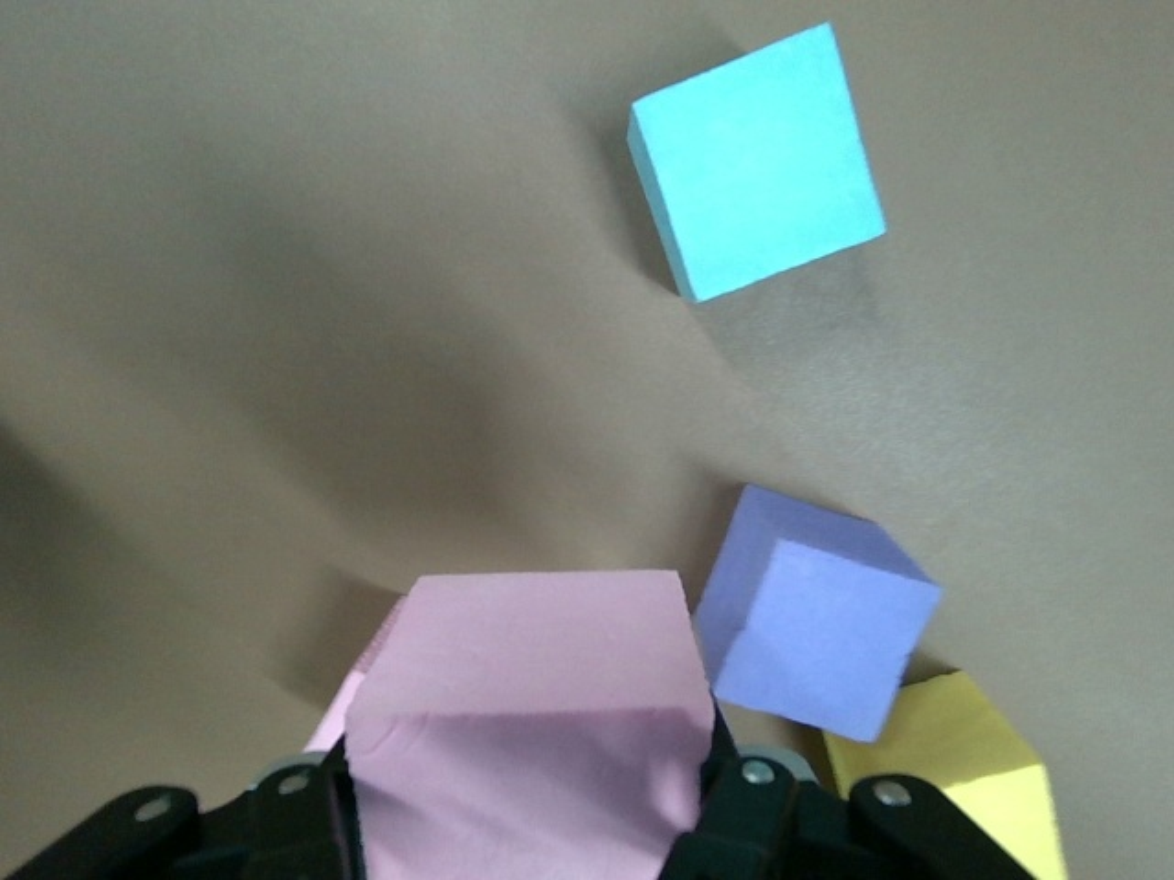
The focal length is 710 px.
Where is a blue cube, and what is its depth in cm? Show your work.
Position in the image: (747, 151)
Opposite edges: (720, 66), (795, 265)
Size in pixels = sqrt((795 - 720)^2 + (265 - 66)^2) = 213 px
Real size ≈ 6.0 cm
Distance = focal length * real size / size in pixels = 710 * 6.0 / 213 = 20.0 cm
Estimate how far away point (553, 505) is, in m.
0.289
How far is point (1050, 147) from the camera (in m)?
0.253
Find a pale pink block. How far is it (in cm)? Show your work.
Position in the image: (532, 715)
Opposite edges: (347, 726), (710, 726)
Size in pixels = 710 - 347 = 363 px
Real size ≈ 5.9 cm
Distance = focal length * real size / size in pixels = 710 * 5.9 / 363 = 11.5 cm
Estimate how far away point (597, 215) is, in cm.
26.4
